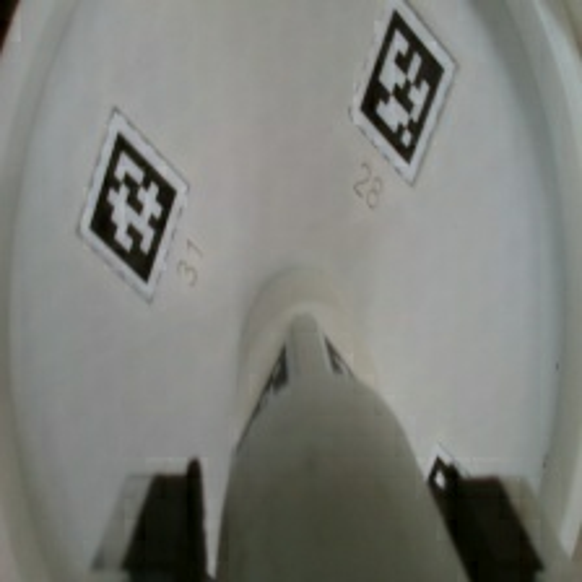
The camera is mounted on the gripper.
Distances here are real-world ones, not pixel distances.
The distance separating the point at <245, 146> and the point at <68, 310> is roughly 6.2 centimetres.
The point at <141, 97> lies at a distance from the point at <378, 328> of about 8.6 centimetres.
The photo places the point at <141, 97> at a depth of 12.3 centimetres.
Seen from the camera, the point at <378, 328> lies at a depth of 14.0 centimetres.
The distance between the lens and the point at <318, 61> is 12.6 centimetres.
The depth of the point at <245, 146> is 12.7 centimetres.
